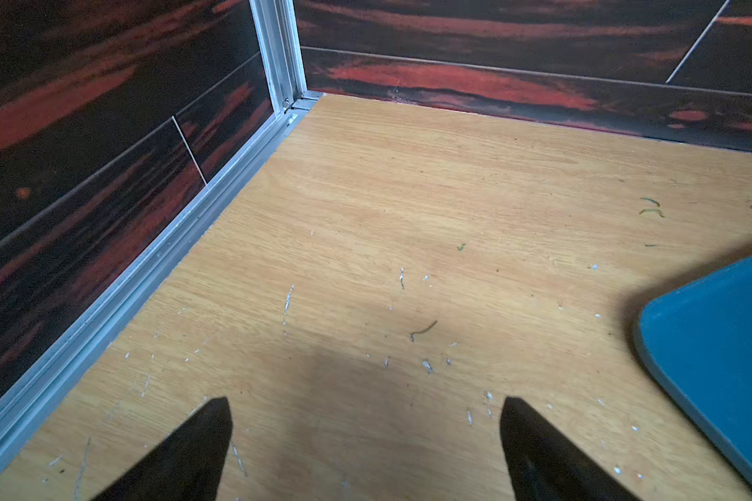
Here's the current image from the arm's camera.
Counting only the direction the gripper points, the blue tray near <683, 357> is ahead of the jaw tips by 0.064 meters.
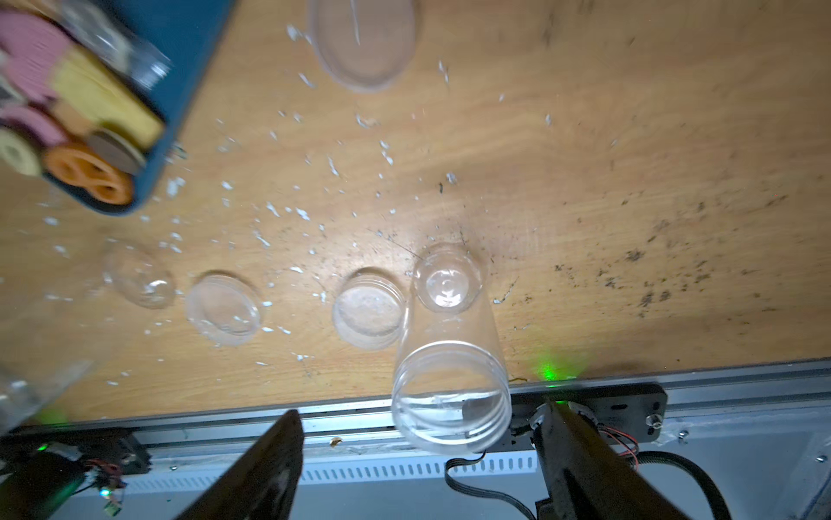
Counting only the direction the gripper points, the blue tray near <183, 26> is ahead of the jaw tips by 0.163 meters.
